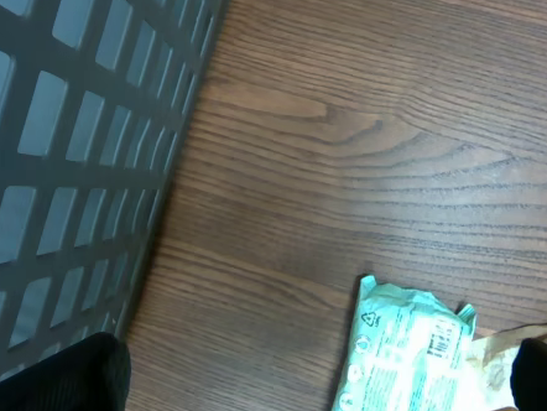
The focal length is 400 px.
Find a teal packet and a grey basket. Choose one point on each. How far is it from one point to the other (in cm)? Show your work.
Teal packet: at (410, 338), depth ≈ 25.7 cm
Grey basket: at (61, 72), depth ≈ 13.0 cm
Offset in the image plane ≈ 19.1 cm
Depth offset = 25.7 − 13.0 = 12.7 cm
Distance = √(offset in the image plane² + depth offset²) = √(19.1² + 12.7²) = 22.9 cm
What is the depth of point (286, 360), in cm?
28.7
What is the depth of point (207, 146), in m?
0.287
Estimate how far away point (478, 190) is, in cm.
27.5
